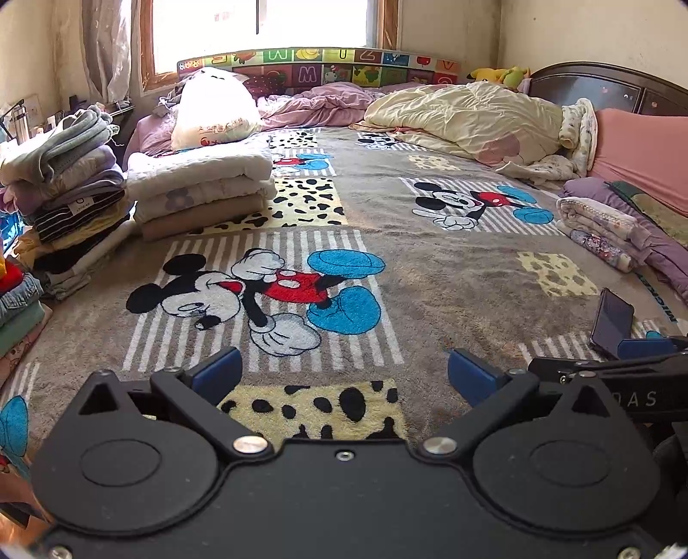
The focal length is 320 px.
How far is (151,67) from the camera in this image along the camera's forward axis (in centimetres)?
135.5

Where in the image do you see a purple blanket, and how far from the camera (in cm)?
(322, 105), 134.8 cm

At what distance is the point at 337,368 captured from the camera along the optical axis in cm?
33.5

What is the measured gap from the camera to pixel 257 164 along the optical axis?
21.61 inches

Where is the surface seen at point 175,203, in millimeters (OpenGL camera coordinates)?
(-311, 134, -518)

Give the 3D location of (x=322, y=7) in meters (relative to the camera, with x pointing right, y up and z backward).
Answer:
(-0.139, 1.607, -1.409)

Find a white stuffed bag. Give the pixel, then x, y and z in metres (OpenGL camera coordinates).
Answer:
[212, 107], at (-0.538, 0.685, -1.088)

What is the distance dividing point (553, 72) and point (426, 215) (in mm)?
1373

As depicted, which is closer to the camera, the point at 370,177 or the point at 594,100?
the point at 370,177

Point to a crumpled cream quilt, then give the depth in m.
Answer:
[465,116], 0.984 m

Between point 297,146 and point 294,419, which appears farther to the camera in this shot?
point 297,146

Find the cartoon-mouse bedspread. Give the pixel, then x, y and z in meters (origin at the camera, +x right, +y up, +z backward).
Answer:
(430, 266), at (0.132, 0.015, -0.485)

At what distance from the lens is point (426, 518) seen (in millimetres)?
41

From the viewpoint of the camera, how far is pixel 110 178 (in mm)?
435

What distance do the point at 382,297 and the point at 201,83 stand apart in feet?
4.266

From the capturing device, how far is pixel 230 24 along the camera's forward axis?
4.484ft

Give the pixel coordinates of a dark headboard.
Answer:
(602, 86)

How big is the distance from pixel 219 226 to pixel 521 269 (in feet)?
1.802

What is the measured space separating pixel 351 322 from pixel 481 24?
2173 mm

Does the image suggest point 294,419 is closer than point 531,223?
Yes

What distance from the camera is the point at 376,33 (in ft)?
4.989

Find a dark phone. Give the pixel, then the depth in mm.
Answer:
(610, 320), 371 mm

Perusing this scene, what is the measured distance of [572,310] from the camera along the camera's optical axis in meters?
0.404
